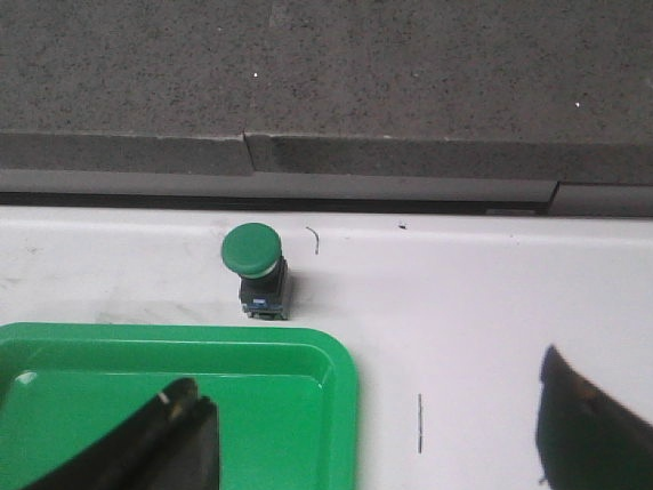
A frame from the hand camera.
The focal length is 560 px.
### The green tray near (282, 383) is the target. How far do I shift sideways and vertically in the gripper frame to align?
5.8 cm left; 14.1 cm down.

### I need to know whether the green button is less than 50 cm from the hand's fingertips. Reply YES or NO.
YES.

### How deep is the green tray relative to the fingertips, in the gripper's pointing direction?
Approx. 23.0 cm.

